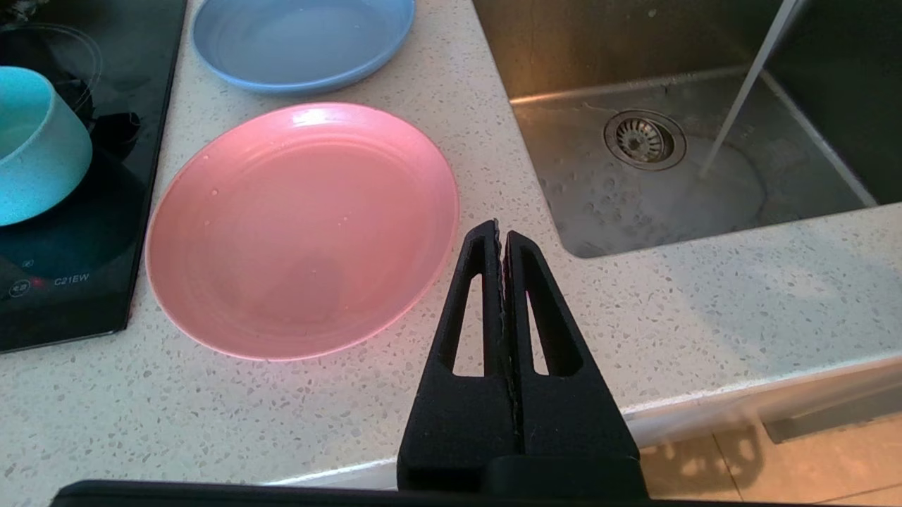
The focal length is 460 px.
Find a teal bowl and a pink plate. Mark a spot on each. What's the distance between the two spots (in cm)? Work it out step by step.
Teal bowl: pixel (39, 162), depth: about 29.2 cm
Pink plate: pixel (303, 229), depth: about 31.6 cm
Difference across the image: about 16.8 cm
Depth difference = 31.6 - 29.2 = 2.4 cm
Distance = sqrt(difference across the image^2 + depth difference^2) = sqrt(16.8^2 + 2.4^2) = 17.0 cm
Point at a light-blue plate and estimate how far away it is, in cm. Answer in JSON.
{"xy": [303, 42], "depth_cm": 42.8}
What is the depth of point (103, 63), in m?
0.41
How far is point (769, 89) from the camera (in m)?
0.73
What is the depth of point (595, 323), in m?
0.29
